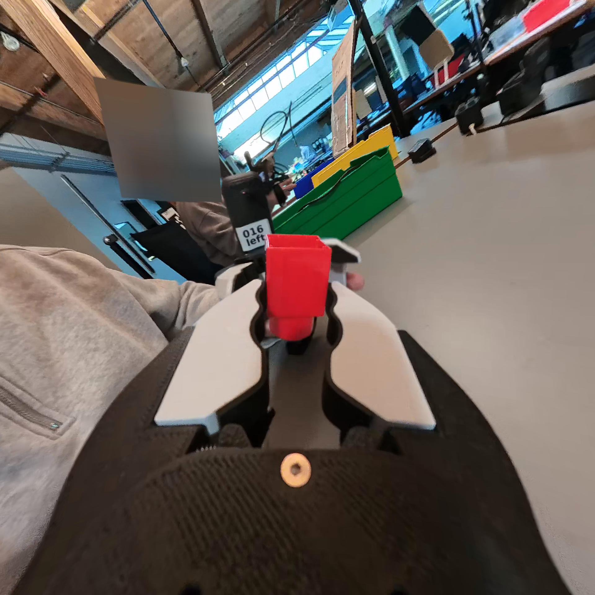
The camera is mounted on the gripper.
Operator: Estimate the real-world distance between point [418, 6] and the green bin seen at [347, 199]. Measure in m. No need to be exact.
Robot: Roughly 2.53 m.
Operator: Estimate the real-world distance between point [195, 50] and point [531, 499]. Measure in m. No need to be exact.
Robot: Roughly 6.38 m.
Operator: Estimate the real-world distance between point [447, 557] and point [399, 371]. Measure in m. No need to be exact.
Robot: Roughly 0.04 m.
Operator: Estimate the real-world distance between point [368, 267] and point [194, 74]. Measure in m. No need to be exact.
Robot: Roughly 6.55 m.
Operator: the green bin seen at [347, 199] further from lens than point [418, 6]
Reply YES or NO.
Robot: NO.
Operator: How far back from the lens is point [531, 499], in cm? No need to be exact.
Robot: About 11 cm.
